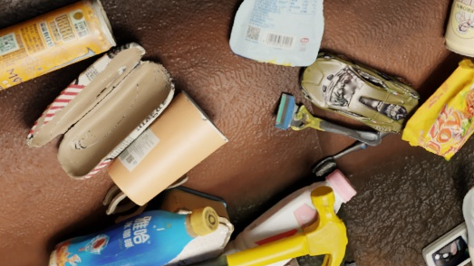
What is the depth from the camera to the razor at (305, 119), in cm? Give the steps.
Edges: (278, 101), (379, 143)
True size across the line of sight ≈ 13.4 cm
Size in the image = sqrt((379 - 278)^2 + (143 - 101)^2) = 109 px
Focal length ≈ 830 px
Distance = focal length * true size / size in the image = 830 * 13.4 / 109 = 102.0 cm
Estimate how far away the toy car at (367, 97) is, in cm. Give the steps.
Edges: (301, 71), (410, 114)
True size across the line of sight ≈ 14.2 cm
Size in the image = sqrt((410 - 301)^2 + (114 - 71)^2) = 117 px
Distance = focal length * true size / size in the image = 830 * 14.2 / 117 = 100.7 cm
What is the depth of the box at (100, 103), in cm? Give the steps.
Edges: (58, 162), (163, 65)
True size across the line of sight ≈ 15.6 cm
Size in the image = sqrt((163 - 58)^2 + (162 - 65)^2) = 143 px
Distance = focal length * true size / size in the image = 830 * 15.6 / 143 = 90.5 cm
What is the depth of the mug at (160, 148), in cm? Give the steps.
Edges: (120, 190), (206, 115)
True size across the line of sight ≈ 12.8 cm
Size in the image = sqrt((206 - 120)^2 + (190 - 115)^2) = 114 px
Distance = focal length * true size / size in the image = 830 * 12.8 / 114 = 93.2 cm
